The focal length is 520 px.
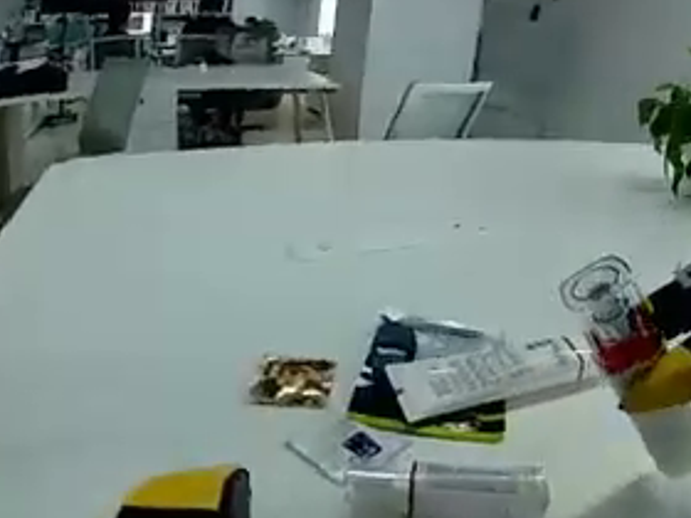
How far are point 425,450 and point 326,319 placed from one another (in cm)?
19.5

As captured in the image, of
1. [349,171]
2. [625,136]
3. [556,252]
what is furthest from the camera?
[625,136]

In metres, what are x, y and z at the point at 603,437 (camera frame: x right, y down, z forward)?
(0.186, 0.141, 0.344)

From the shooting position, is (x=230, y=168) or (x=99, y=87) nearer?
(x=230, y=168)

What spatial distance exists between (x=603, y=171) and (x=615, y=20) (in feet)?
7.451

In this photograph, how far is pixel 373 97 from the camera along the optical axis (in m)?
2.977

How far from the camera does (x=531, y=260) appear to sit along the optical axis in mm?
642

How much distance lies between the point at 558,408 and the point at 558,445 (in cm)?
4.4

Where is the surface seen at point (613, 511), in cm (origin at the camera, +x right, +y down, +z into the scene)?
(16.0, 17.1, 27.9)

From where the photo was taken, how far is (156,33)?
189.79 inches

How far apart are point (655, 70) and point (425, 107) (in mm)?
1988

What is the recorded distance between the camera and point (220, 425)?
37.6cm

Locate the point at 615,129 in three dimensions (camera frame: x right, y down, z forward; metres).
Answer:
(1.625, -0.810, 2.813)

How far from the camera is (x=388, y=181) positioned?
0.944 meters

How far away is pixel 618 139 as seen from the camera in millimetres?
2807

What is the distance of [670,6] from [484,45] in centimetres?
177.8

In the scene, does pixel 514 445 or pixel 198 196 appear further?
pixel 198 196

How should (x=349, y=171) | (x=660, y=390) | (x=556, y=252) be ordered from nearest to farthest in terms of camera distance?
1. (x=660, y=390)
2. (x=556, y=252)
3. (x=349, y=171)

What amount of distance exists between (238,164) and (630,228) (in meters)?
0.744

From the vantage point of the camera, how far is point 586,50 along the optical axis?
294.8cm

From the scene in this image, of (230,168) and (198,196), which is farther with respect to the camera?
(230,168)

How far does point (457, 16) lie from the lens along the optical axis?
2.910 meters

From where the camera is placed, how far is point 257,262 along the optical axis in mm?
627
